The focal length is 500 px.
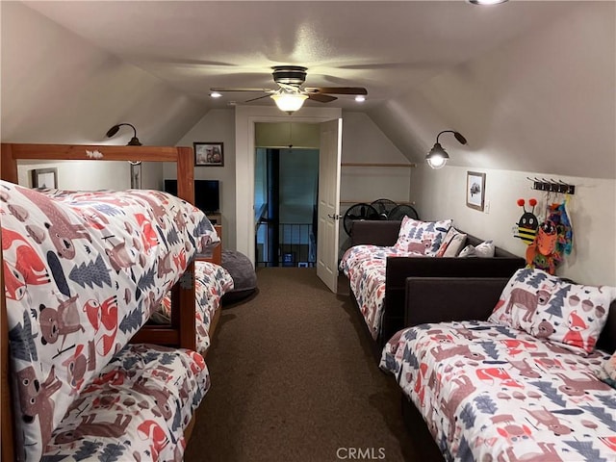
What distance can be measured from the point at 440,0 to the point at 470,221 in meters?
3.07

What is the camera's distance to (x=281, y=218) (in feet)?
34.6

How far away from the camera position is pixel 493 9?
2.01 meters

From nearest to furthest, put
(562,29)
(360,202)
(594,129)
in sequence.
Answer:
(562,29) < (594,129) < (360,202)

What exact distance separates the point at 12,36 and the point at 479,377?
2458 millimetres

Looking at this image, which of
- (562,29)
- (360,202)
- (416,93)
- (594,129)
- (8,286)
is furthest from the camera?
(360,202)

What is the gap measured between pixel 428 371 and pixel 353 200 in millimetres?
4414

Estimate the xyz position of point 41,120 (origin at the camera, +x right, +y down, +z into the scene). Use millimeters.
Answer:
(-1515, -628, 2861)

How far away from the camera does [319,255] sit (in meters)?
6.33

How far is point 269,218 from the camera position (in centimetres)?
945

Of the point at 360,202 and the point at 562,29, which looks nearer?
the point at 562,29

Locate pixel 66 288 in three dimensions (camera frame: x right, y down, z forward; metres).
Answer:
(-0.52, 0.12, 1.09)

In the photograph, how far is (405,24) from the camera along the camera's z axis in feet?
7.43

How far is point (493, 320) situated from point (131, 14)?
253 cm

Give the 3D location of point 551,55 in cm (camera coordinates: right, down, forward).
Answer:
(111, -80, 229)

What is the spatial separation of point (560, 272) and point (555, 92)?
1219mm

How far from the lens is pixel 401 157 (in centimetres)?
682

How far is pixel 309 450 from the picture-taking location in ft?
9.00

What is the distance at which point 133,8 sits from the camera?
2.06 meters

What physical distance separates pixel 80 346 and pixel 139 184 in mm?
4732

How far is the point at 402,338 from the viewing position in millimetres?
2990

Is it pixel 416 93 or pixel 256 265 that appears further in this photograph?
pixel 256 265

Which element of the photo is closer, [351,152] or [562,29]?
[562,29]
